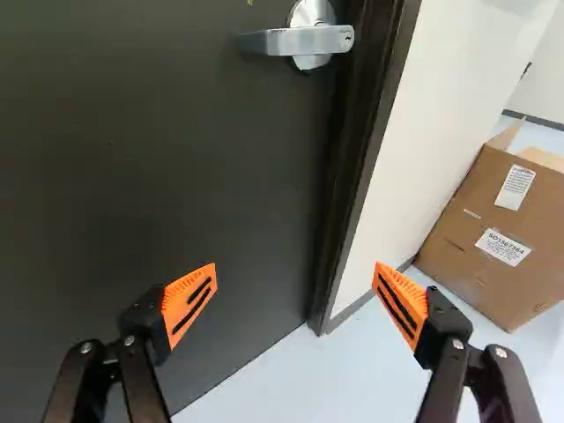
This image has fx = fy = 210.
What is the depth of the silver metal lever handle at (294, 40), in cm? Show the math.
Real size ≈ 14.1 cm
Edge pixels: (240, 43), (353, 37)
Apparent size = √((353 - 240)² + (43 - 37)²) = 113 px
Depth = focal length · real size / apparent size = 210 · 14.1 / 113 = 26.2 cm
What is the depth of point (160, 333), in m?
0.115
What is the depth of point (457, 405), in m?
0.079
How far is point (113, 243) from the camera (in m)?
0.297
